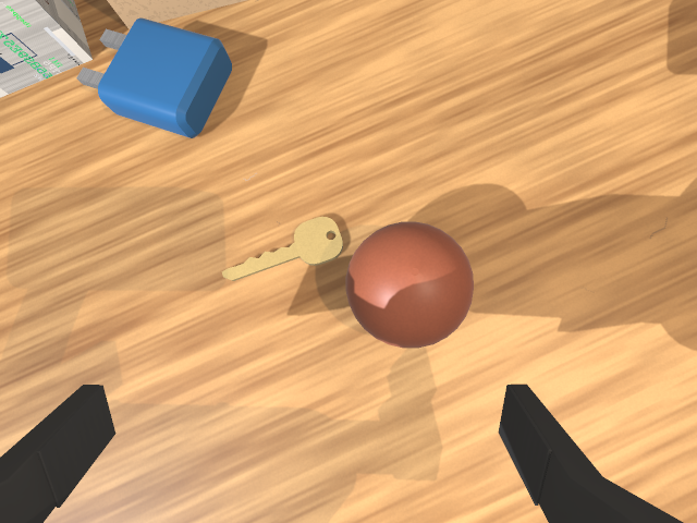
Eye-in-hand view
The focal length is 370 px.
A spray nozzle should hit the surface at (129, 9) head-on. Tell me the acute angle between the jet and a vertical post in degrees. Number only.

90

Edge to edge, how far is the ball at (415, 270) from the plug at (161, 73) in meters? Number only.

0.094

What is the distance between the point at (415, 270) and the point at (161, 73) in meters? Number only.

0.138

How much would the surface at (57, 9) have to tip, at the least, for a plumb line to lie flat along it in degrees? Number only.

0

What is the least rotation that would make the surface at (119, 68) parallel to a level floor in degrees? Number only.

0

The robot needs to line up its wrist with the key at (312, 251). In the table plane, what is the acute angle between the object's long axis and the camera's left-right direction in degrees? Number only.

19

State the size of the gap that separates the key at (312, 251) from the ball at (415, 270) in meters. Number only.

0.014

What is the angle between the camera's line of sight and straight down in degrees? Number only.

14

